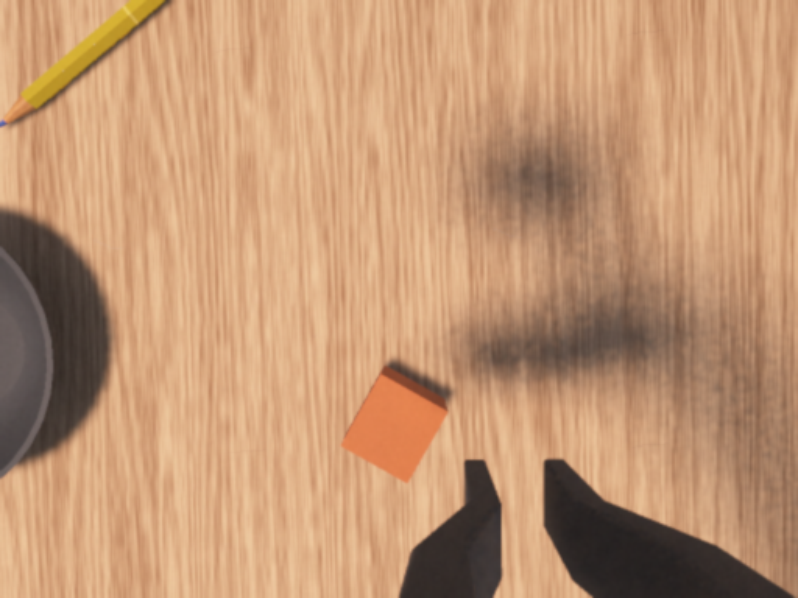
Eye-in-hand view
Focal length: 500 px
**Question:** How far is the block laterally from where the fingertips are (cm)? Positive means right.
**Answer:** -3.9

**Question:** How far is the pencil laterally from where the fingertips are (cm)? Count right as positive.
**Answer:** -20.6

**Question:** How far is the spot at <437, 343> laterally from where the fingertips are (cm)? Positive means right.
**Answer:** -1.7

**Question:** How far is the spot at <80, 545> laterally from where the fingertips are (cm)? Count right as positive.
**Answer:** -21.9

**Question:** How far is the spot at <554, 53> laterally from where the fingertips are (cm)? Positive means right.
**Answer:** 4.4

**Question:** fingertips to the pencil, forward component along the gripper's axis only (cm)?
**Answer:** 11.9

